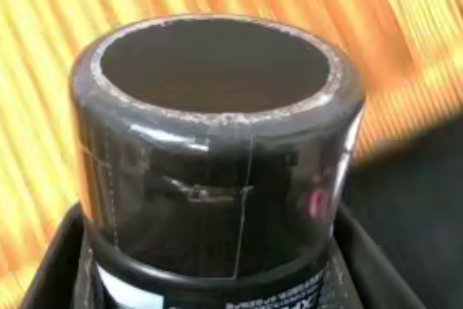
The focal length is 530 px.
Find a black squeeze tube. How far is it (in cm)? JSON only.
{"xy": [219, 96], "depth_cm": 8.2}
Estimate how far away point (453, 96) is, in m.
0.240
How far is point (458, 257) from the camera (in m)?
0.296
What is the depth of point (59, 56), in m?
0.327
